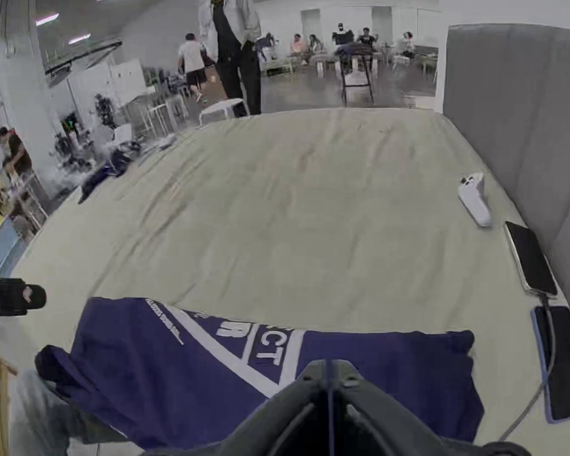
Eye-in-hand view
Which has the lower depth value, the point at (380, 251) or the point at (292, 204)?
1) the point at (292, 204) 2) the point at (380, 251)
2
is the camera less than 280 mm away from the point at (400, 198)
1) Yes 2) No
2
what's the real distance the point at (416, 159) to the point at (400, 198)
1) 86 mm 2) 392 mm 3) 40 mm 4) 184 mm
4
